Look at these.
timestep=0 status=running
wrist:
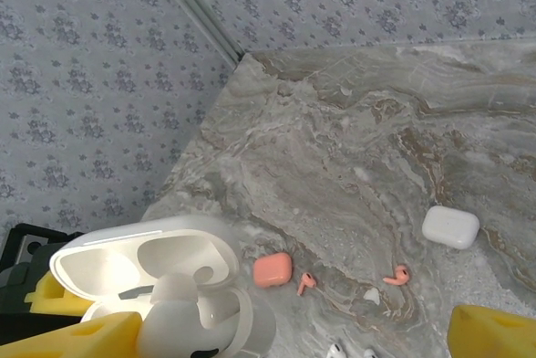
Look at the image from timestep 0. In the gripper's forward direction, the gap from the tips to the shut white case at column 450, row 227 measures 278 millimeters.
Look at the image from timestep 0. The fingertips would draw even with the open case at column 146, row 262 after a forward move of 9 millimeters.
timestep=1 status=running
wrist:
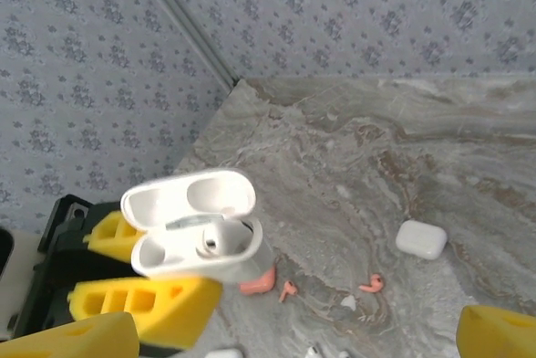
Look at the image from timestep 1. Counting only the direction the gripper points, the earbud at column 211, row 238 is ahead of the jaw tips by 49 millimeters.
